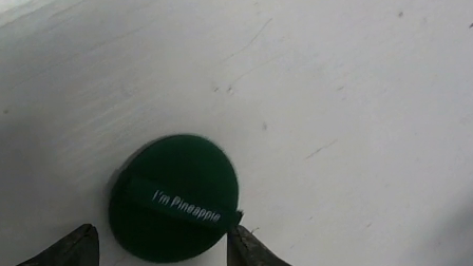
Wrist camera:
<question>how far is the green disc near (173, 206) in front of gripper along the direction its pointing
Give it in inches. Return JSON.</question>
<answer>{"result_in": 0.3}</answer>
